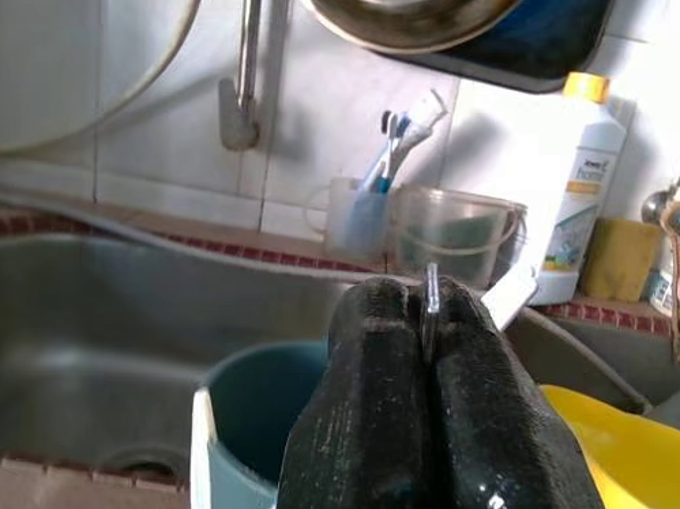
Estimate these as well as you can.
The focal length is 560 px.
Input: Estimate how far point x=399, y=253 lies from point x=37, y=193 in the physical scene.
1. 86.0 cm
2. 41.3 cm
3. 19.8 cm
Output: 2
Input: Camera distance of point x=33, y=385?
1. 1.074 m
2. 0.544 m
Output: 2
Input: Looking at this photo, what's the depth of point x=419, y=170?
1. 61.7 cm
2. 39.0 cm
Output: 1
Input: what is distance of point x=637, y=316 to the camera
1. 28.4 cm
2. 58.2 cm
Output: 2
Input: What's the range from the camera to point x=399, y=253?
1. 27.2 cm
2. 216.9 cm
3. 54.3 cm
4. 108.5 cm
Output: 3
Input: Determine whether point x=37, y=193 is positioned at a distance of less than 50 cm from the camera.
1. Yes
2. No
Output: 2
